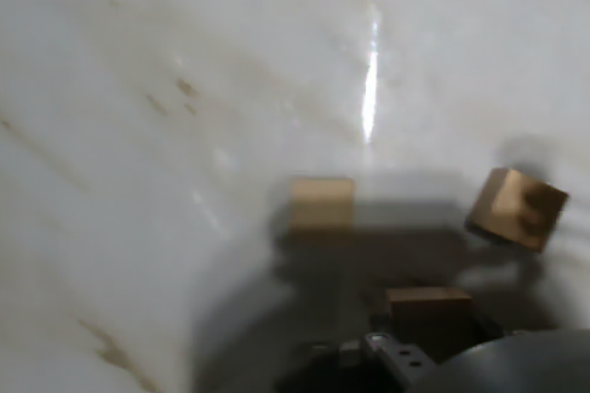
(1) the block at x=519, y=203 how wide
Reply in plain English.
Solution: That'd be about 3.6 centimetres.
